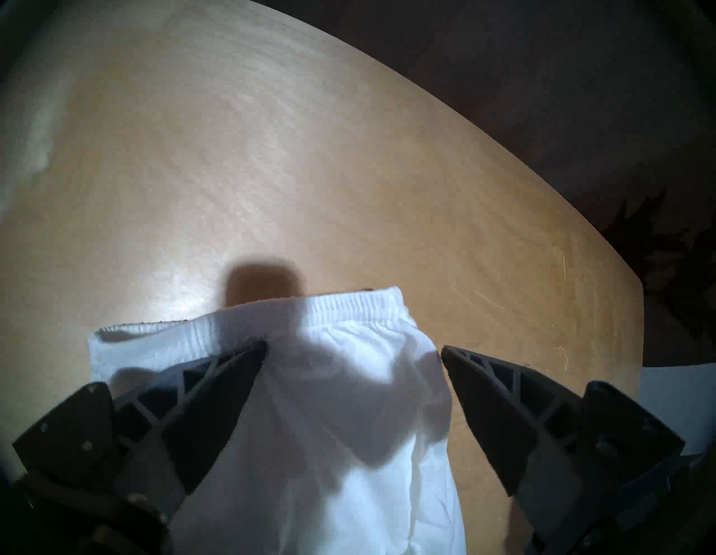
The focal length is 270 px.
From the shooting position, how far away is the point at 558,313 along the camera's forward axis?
0.239 metres

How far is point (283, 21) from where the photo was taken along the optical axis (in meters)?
0.155

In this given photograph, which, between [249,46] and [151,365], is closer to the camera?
[151,365]

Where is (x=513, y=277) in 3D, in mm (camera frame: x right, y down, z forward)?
(130, 1, 213)

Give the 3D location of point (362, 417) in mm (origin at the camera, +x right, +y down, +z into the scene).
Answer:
(5, 70, 131)

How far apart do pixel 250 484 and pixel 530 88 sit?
943 mm

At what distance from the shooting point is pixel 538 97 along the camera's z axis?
2.086 feet

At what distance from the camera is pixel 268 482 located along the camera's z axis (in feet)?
0.364

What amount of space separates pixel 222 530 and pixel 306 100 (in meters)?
0.227

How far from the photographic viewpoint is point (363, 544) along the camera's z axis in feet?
0.399

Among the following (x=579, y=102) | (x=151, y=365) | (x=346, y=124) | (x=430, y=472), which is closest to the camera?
(x=151, y=365)

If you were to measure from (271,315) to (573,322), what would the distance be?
0.295 meters

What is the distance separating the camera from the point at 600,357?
10.90 inches

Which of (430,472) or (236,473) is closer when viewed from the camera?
(236,473)

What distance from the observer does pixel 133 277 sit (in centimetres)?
10.6

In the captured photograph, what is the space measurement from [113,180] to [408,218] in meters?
0.160

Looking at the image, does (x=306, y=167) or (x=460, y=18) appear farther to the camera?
(x=460, y=18)

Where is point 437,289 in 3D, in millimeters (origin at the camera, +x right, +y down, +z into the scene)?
(55, 9, 176)

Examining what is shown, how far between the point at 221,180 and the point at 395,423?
15.2 cm

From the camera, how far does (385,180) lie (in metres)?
0.170

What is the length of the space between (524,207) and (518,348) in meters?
0.127

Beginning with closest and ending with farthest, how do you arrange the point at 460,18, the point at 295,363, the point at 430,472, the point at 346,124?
the point at 295,363, the point at 430,472, the point at 346,124, the point at 460,18

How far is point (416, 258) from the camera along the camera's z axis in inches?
6.77
